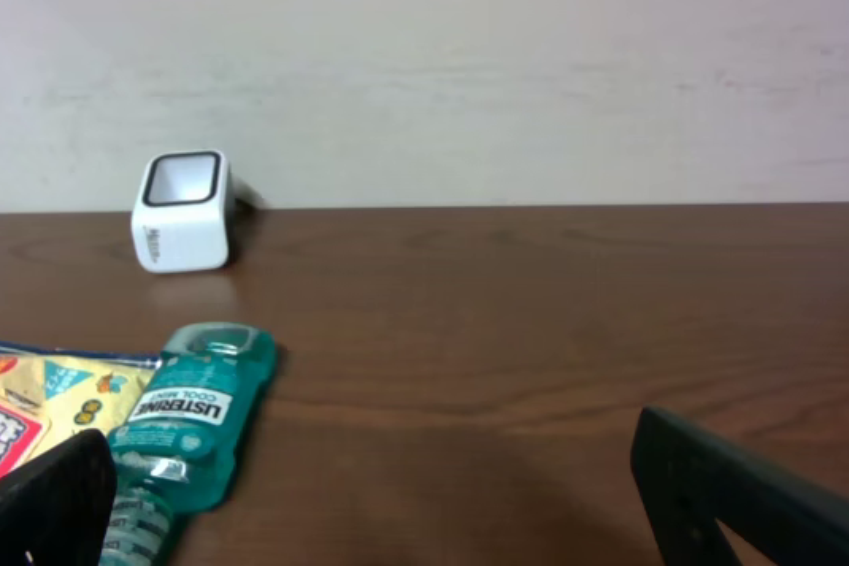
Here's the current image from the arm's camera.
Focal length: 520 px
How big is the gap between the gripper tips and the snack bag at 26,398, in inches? Around 11.4 inches.
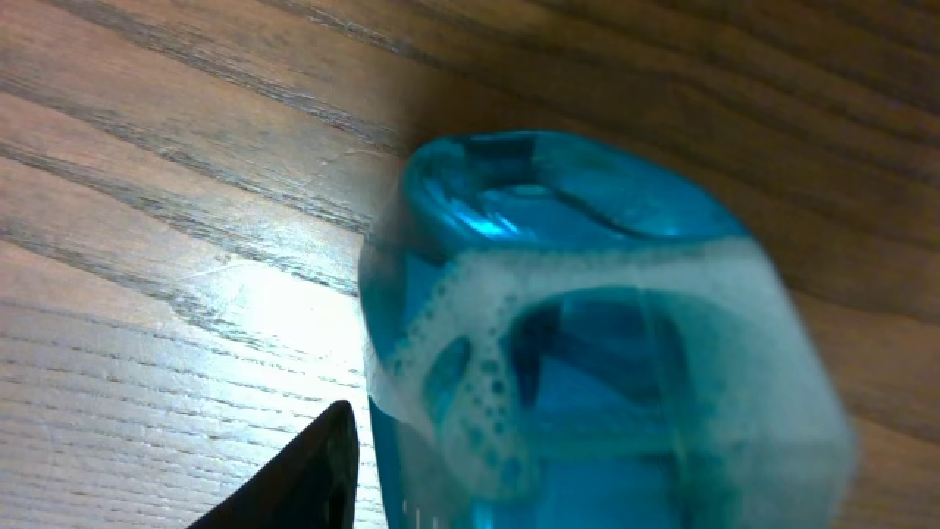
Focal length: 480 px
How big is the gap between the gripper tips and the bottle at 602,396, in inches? Around 1.2 inches.
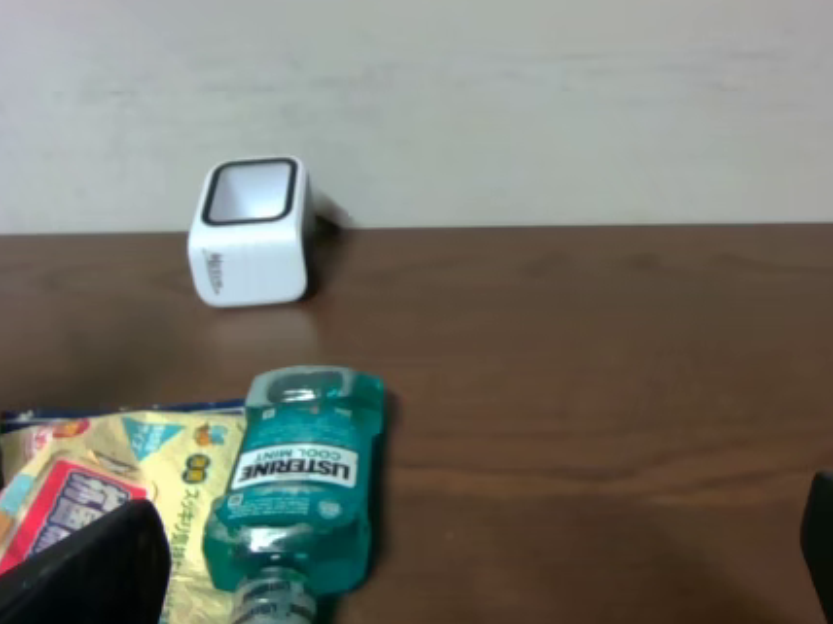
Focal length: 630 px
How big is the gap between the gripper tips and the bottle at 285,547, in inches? Around 7.5 inches.
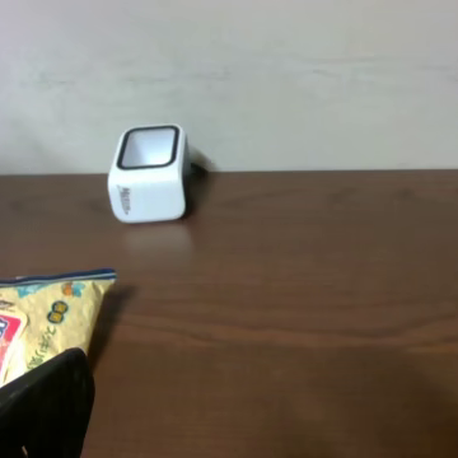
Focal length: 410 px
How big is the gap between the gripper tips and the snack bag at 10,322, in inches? Around 11.4 inches.
